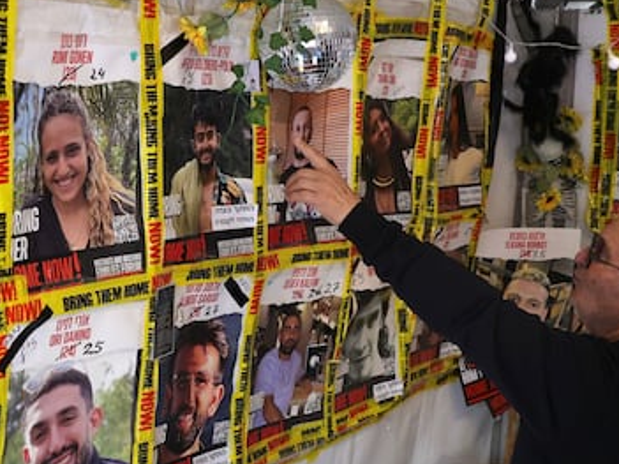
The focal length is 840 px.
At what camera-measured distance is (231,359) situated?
5.95 ft

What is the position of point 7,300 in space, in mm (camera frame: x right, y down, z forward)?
(-482, 111, 1304)

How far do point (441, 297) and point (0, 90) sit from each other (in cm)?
83

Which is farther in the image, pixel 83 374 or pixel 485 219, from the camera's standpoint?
pixel 485 219

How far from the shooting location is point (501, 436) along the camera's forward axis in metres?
2.97

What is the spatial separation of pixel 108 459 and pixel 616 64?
1.62 m

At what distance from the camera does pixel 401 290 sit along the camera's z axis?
5.19 feet

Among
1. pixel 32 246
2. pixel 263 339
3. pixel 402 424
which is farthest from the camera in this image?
pixel 402 424

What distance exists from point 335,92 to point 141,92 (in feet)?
1.95

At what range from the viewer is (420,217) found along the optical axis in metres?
2.30

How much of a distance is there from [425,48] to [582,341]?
0.96m

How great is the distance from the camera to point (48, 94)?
1330 mm

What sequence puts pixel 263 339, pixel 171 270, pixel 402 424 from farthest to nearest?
pixel 402 424
pixel 263 339
pixel 171 270

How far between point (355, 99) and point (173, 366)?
76 centimetres

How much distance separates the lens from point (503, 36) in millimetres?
2389

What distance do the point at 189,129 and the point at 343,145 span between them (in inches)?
19.4

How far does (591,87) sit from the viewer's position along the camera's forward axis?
2.79 m

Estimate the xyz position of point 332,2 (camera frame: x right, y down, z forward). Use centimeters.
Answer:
(4, -45, 166)

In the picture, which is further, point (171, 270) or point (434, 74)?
point (434, 74)

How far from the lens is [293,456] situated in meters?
2.05

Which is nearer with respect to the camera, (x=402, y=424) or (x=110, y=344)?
(x=110, y=344)

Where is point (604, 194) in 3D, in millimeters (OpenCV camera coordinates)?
(900, -116, 2772)

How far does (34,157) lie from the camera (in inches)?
52.2
